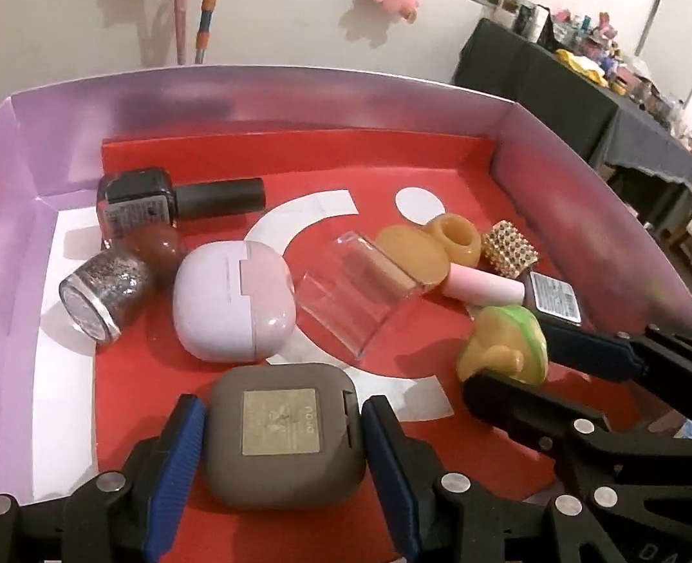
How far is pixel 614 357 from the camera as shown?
14.4 cm

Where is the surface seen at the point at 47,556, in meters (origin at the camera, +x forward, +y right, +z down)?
(0.049, -0.058, 0.057)

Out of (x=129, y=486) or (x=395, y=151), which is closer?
(x=129, y=486)

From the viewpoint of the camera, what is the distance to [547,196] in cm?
24.1

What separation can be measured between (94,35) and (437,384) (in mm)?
1273

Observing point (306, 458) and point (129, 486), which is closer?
point (129, 486)

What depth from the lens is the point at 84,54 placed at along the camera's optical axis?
0.86 m

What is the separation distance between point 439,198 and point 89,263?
203 mm

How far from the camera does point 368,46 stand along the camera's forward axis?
122.3 centimetres

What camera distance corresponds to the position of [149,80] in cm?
16.0

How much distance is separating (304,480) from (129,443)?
6.2 centimetres

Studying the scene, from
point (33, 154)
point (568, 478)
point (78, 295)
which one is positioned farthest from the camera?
point (33, 154)

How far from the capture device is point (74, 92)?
145 millimetres

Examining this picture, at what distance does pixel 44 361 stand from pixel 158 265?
6.2cm

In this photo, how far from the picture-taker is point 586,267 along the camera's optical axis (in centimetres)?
21.8

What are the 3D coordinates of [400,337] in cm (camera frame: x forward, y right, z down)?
(17.4, 2.4, 2.4)

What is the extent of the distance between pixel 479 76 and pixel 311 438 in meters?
1.57

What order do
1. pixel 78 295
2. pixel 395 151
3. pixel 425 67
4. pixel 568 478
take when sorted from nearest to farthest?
pixel 568 478, pixel 78 295, pixel 395 151, pixel 425 67

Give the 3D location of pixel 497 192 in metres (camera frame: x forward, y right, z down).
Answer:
(0.271, 0.112, -0.065)

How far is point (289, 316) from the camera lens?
14.2cm

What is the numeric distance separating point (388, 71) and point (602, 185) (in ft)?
4.39

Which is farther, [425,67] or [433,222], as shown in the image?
[425,67]

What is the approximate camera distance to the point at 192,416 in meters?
0.10
